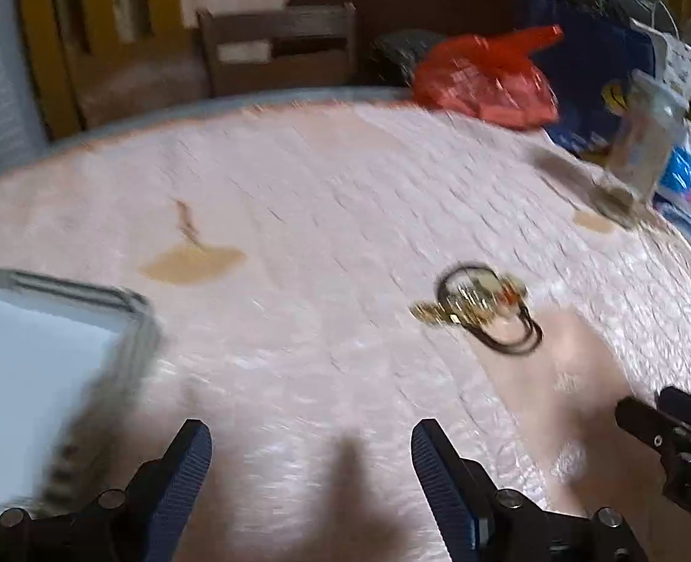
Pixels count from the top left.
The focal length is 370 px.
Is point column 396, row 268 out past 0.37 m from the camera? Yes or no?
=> No.
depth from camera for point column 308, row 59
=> From where the picture was taken, point column 308, row 59 is about 0.819 m away.
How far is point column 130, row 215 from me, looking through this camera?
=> Measured from the camera, point column 130, row 215 is 0.282 m away.
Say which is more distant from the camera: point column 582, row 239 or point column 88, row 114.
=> Ranking point column 582, row 239 and point column 88, row 114 by depth, the farther comes out as point column 88, row 114.
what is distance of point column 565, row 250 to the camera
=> Judging by eye, point column 565, row 250 is 0.285 m from the camera.
